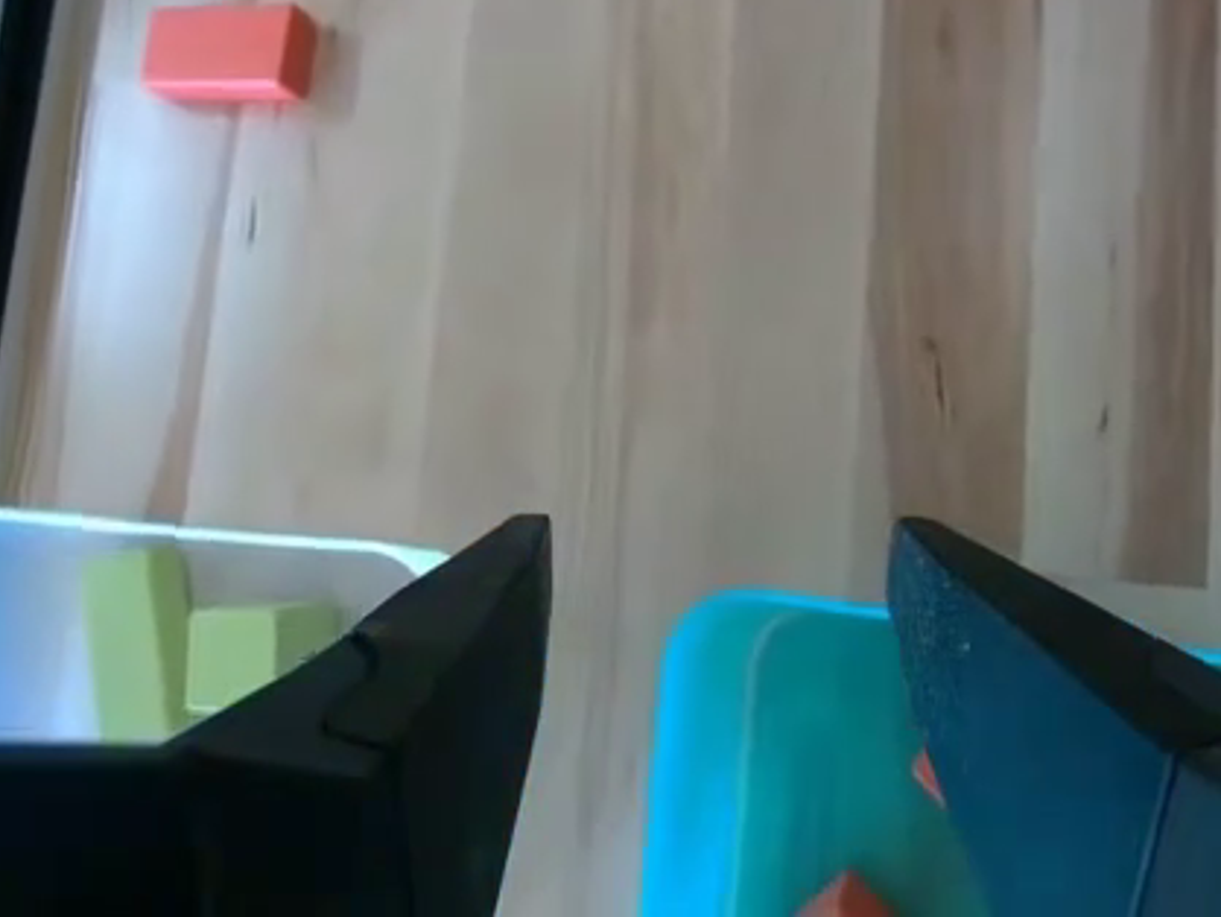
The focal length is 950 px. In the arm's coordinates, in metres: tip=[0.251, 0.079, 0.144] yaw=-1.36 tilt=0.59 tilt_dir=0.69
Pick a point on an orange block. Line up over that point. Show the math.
Orange block: pixel (229, 54)
Where the gripper would land: (860, 559)
Offset right in the image ≈ -0.204 m
Offset up in the image ≈ 0.174 m
Image right, in the arm's axes = (cos(yaw), sin(yaw)) = (cos(-1.36), sin(-1.36)) = (0.209, -0.978)
Image up, in the arm's axes = (-sin(yaw), cos(yaw)) = (0.978, 0.209)
Move = offset right * image right + offset up * image up = -0.204 * (0.209, -0.978) + 0.174 * (0.978, 0.209) = (0.128, 0.236) m
New position = tip + move = (0.251, 0.079) + (0.128, 0.236) = (0.379, 0.315) m
Distance to move = sqrt(0.128^2 + 0.236^2) = 0.268 m
Lined up before the move (within 0.02 m)? 0.268 >= 0.02, so no
